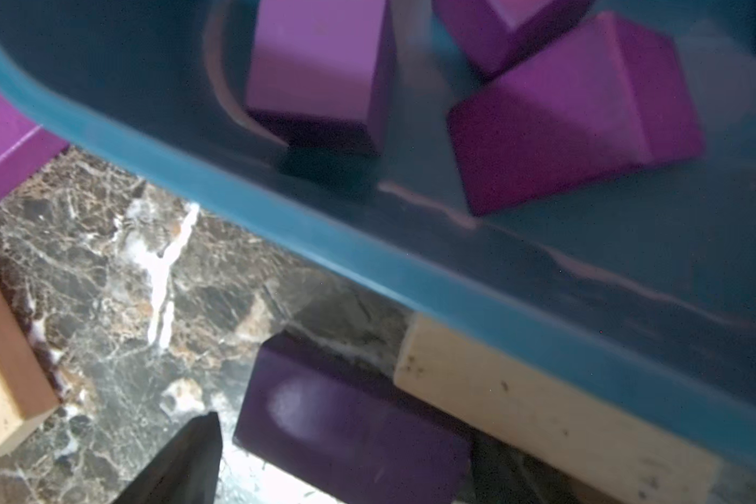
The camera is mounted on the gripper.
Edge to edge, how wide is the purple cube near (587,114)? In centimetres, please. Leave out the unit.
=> 2.8
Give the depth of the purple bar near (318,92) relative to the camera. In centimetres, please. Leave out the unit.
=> 8.3
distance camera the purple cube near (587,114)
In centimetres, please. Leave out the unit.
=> 7.3
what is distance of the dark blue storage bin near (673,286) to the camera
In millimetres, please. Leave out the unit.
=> 91
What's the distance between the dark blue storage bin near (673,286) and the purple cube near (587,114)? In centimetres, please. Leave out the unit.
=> 5.2
